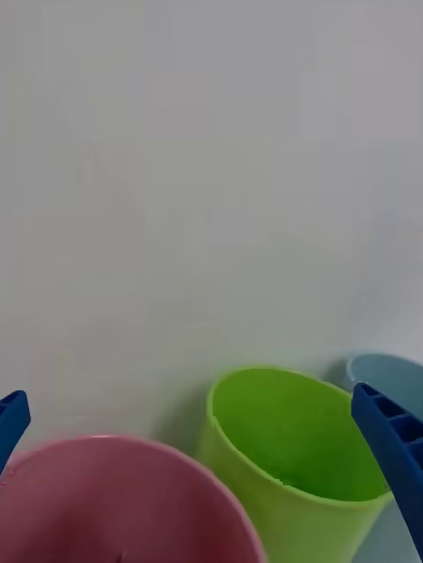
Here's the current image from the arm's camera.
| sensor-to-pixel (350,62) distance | 35.5 cm |
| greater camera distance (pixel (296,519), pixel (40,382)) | pixel (40,382) |
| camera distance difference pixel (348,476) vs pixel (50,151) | 12.5 cm |
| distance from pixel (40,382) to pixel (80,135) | 19.9 cm |
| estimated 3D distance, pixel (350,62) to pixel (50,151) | 25.5 cm |
